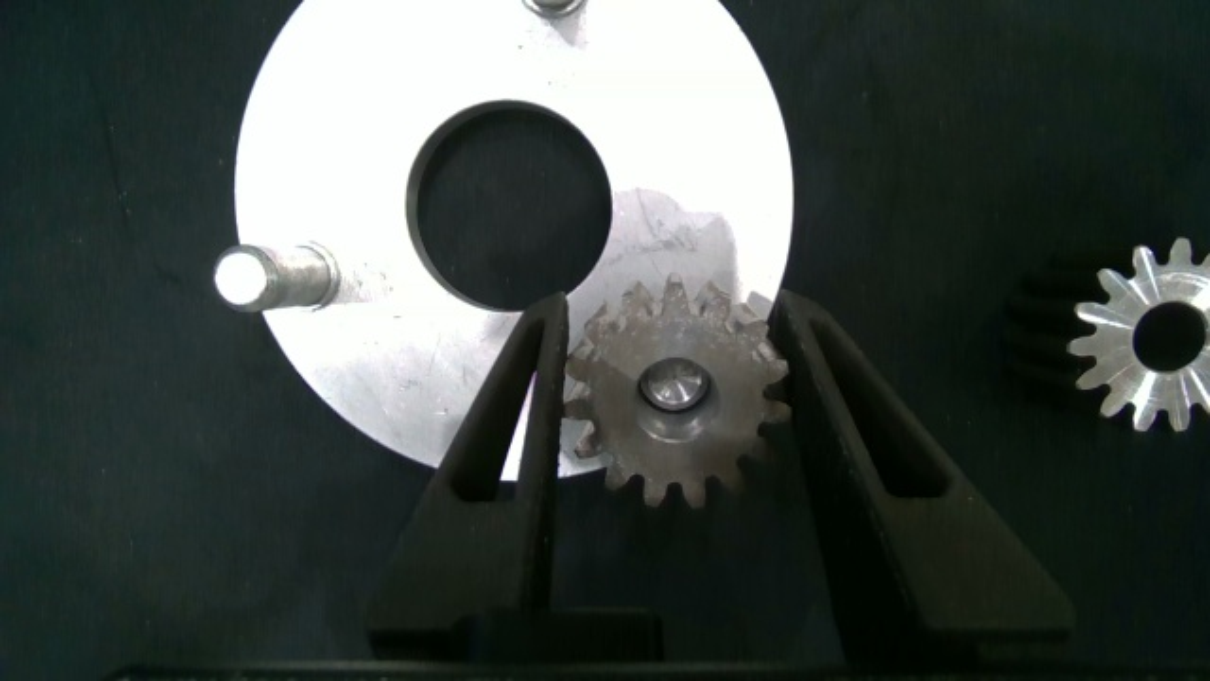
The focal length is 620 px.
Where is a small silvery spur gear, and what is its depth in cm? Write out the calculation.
Pixel: (674, 366)
Endpoints: (612, 486), (731, 304)
Apparent span = √((731 − 612)² + (486 − 304)²) = 217 px
Real span ≈ 3.9 cm
Distance = focal length × real span / apparent span = 620 × 3.9 / 217 = 11.1 cm
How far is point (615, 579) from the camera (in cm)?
16.9
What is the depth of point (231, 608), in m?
0.175
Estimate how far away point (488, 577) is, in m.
0.067
